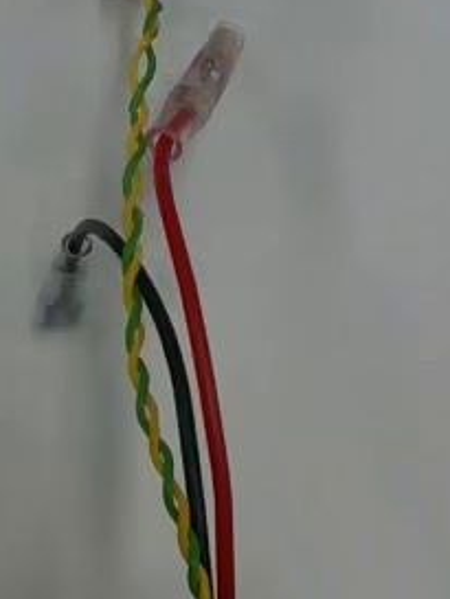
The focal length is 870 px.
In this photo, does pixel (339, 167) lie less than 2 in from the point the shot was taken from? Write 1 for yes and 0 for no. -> 0
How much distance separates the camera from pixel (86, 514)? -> 15.7 cm or so.
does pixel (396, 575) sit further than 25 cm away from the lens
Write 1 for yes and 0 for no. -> 0
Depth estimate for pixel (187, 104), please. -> Depth: 13.7 cm.
